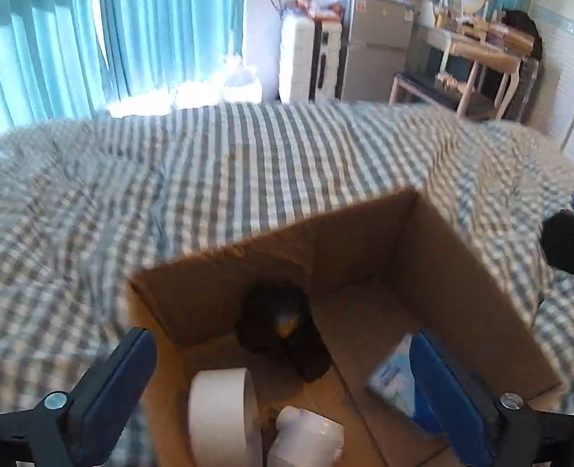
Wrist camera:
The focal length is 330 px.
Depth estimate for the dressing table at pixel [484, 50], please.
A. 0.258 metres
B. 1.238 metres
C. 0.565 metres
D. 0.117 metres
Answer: B
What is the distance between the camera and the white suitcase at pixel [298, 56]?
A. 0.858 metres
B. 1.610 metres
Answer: B
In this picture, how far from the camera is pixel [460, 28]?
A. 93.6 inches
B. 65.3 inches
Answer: B
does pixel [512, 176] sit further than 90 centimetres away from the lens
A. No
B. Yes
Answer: A
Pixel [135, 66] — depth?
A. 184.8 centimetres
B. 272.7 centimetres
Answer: A
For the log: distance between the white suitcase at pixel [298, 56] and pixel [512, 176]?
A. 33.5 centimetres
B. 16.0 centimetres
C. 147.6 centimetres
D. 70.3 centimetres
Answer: C
